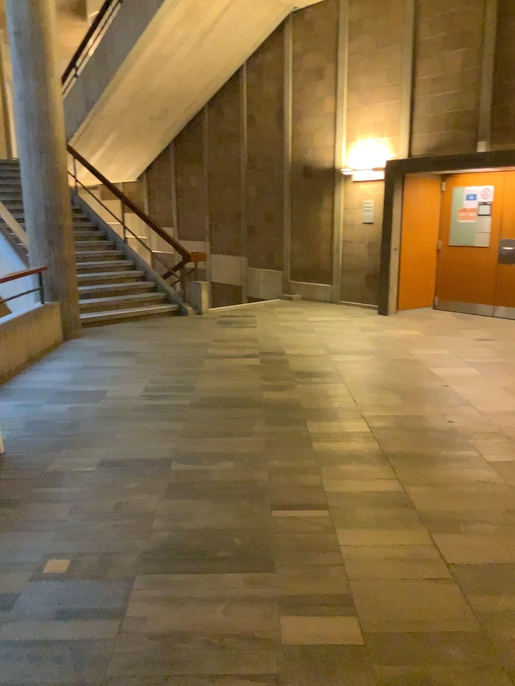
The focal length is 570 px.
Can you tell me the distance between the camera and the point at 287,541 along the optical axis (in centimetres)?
269

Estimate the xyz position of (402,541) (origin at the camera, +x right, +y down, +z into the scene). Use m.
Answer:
(0.69, 0.97, 2.68)

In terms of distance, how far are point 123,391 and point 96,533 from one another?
223 centimetres

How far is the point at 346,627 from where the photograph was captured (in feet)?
6.98

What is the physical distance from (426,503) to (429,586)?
722mm

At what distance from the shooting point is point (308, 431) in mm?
4023

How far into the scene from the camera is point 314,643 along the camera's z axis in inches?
81.0

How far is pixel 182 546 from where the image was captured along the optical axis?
2645 mm

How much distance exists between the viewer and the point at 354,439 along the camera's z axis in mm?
3891

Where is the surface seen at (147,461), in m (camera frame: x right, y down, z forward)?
(-0.68, 0.79, 3.57)

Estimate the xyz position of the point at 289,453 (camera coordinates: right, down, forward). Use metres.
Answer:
(0.22, 0.76, 3.68)

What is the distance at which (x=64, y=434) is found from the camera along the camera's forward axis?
4.00 m

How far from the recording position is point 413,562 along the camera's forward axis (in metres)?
2.51

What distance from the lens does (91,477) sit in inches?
132

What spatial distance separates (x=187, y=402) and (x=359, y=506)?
1.99 metres

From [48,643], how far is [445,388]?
12.4 ft

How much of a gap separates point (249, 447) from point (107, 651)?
1851mm

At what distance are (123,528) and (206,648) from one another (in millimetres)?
925
